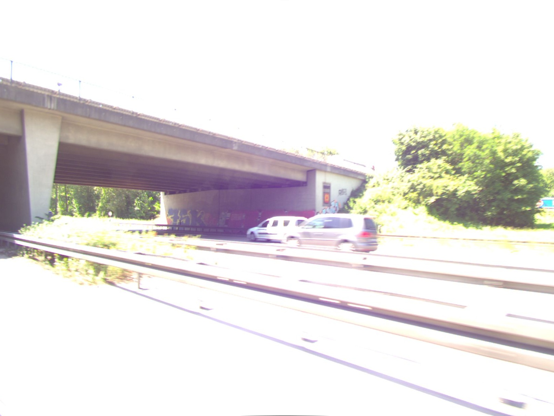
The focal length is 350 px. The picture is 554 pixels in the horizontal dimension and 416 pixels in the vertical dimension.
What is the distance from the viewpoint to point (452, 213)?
32.6 m

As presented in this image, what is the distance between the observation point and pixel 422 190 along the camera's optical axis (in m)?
31.9

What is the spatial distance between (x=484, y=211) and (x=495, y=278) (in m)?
40.9

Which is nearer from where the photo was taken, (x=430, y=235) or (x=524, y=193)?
(x=430, y=235)

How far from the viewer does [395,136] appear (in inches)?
1467

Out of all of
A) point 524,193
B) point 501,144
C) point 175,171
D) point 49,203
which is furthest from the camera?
point 501,144

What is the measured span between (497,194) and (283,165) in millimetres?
26656

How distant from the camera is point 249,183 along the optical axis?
3425cm

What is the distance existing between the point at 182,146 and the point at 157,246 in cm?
1227

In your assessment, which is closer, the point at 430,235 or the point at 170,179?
the point at 430,235

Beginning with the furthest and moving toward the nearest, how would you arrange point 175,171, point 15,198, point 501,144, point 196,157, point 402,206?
1. point 501,144
2. point 402,206
3. point 175,171
4. point 196,157
5. point 15,198

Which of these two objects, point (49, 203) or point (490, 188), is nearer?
point (49, 203)

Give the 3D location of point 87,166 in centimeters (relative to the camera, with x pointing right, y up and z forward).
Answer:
(-1364, 286, 2526)

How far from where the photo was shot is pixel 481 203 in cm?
3882

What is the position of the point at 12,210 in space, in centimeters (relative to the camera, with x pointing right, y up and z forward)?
(-1299, -14, 1736)

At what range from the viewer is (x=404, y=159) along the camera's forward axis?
36199 mm

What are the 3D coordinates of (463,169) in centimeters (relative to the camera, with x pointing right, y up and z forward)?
(1924, 387, 3509)

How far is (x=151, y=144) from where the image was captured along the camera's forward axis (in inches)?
784

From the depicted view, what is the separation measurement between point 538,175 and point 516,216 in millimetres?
5854

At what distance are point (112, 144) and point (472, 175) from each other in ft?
119

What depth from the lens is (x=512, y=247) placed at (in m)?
18.9

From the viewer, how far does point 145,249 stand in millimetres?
10220

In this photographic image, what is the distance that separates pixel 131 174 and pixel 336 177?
18985mm
